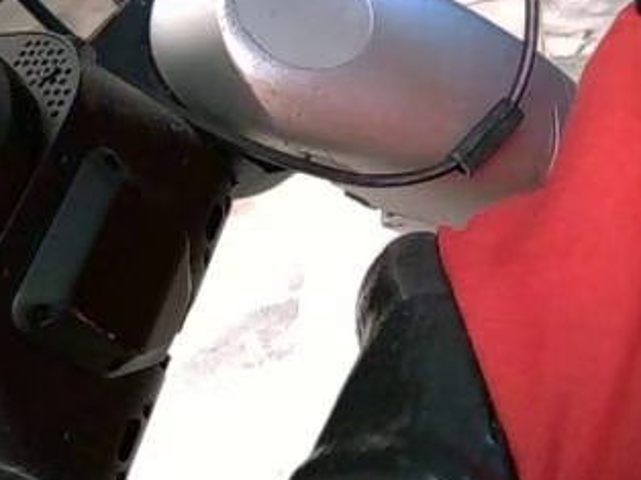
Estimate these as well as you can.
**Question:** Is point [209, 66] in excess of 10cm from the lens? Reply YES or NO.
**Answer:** YES

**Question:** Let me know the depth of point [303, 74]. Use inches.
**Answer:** 11.6in

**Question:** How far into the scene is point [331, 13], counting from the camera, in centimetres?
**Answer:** 30.0cm

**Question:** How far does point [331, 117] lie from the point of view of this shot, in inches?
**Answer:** 11.8in

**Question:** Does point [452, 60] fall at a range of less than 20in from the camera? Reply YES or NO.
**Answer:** YES

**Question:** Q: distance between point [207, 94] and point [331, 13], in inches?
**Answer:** 2.1in

